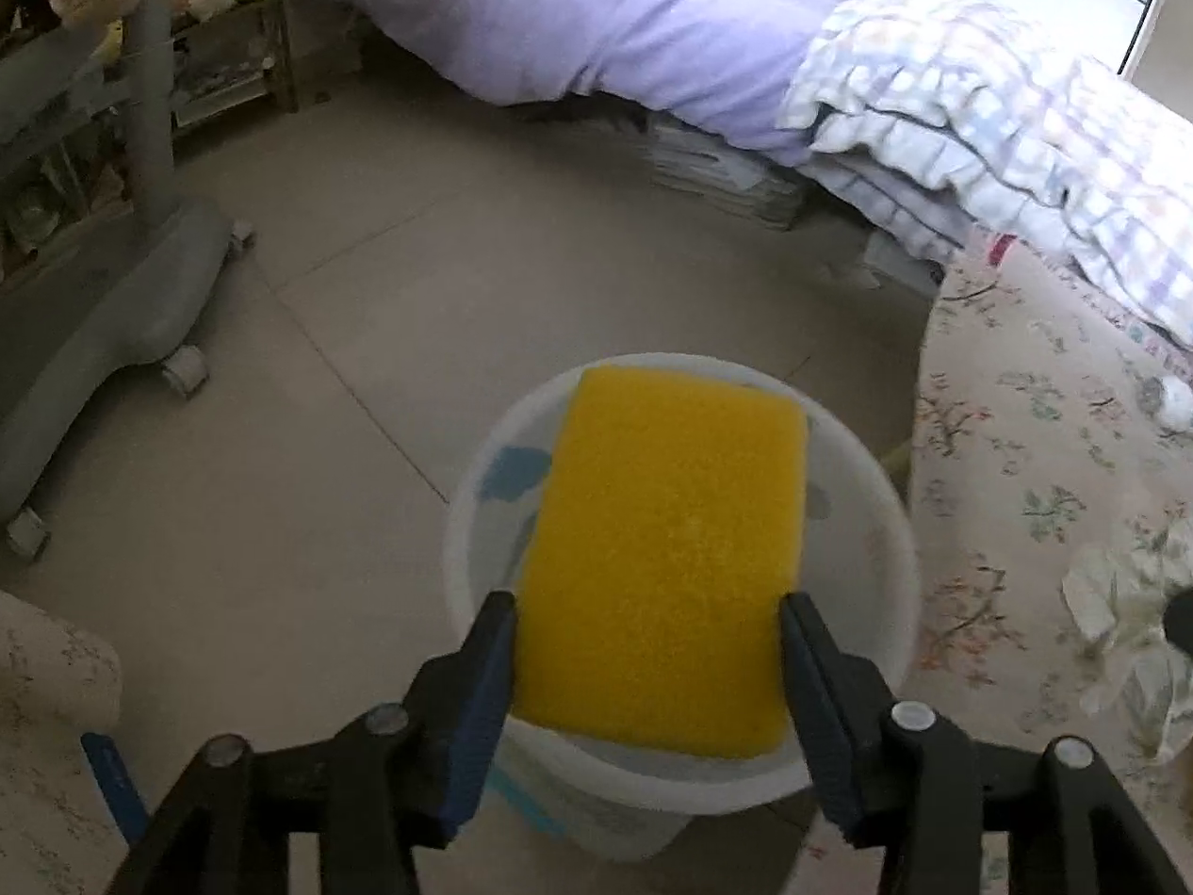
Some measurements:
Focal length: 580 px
Q1. 4.1 cm wide hole, the yellow sponge near (662, 556) pass or not
a) Yes
b) No
A1. b)

Q2. So how far is the white plastic bin near (861, 582) from the yellow sponge near (662, 556)?
a) 16 cm
b) 7 cm
A2. a)

Q3. Pick the farther one: the yellow sponge near (662, 556) or the white plastic bin near (861, 582).
a) the white plastic bin
b) the yellow sponge
A3. a)

